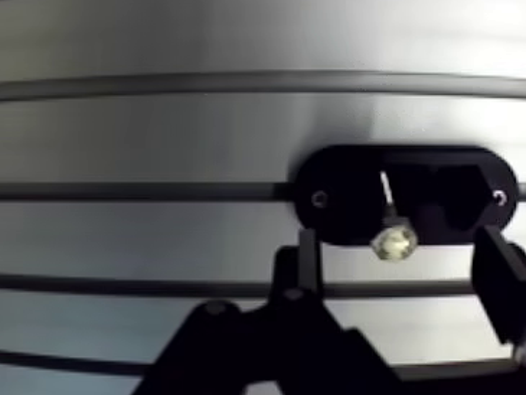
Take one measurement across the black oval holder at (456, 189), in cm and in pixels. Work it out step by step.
True size ≈ 10.5 cm
Edge pixels: (291, 196), (519, 196)
Size in pixels = 519 - 291 = 228 px
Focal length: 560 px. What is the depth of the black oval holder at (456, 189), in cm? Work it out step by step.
Distance from the camera = focal length × true size / size in pixels = 560 × 10.5 / 228 = 25.8 cm
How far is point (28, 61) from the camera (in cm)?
23.0
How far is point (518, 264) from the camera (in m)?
0.148
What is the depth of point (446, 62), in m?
0.234
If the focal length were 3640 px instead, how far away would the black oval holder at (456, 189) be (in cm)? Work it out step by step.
Distance from the camera = focal length × true size / size in pixels = 3640 × 10.5 / 228 = 167.6 cm
